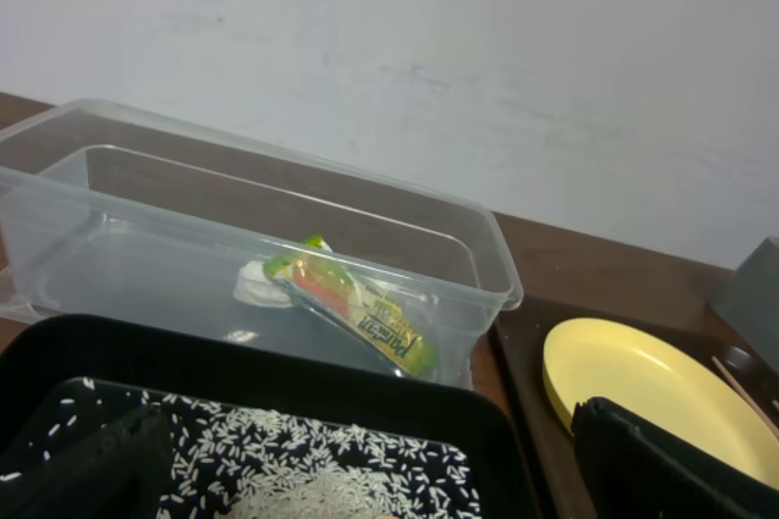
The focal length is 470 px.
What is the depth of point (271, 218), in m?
0.38
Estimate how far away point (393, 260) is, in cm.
39.6
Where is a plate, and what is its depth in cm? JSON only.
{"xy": [610, 361], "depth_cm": 40.8}
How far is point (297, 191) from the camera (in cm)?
37.0
